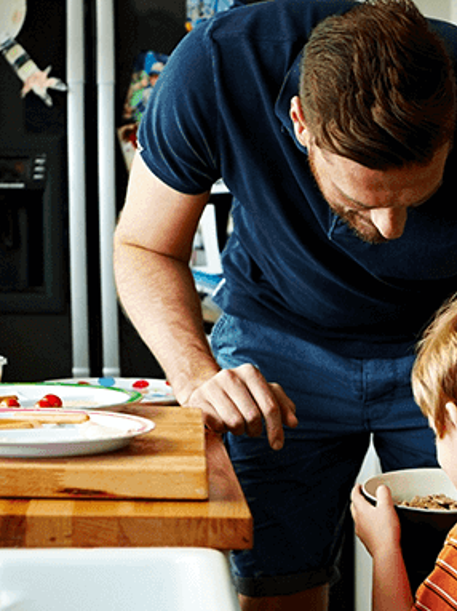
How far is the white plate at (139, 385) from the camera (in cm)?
156.9
